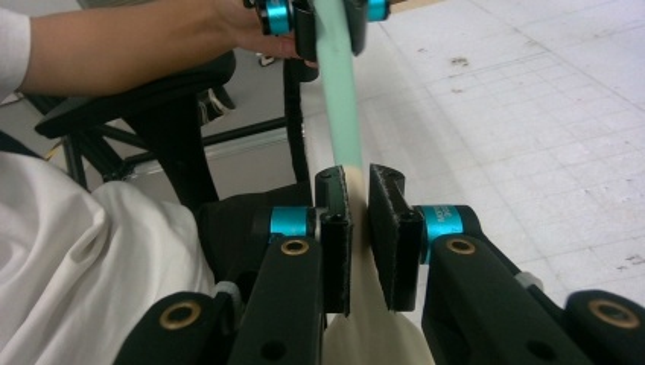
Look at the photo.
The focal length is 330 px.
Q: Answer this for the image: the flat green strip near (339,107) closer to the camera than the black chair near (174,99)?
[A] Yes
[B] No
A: [A] Yes
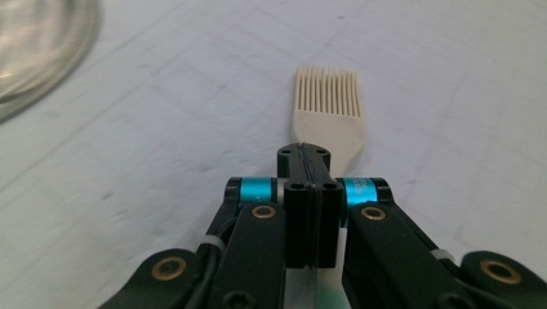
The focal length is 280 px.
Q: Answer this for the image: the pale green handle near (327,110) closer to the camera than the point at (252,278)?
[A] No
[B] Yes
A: [A] No
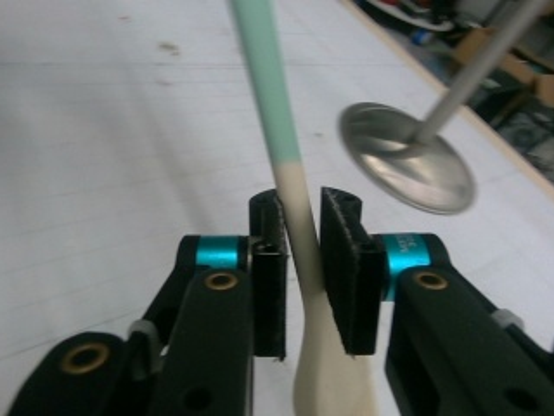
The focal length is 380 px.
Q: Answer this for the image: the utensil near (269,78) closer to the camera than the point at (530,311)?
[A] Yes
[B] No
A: [A] Yes
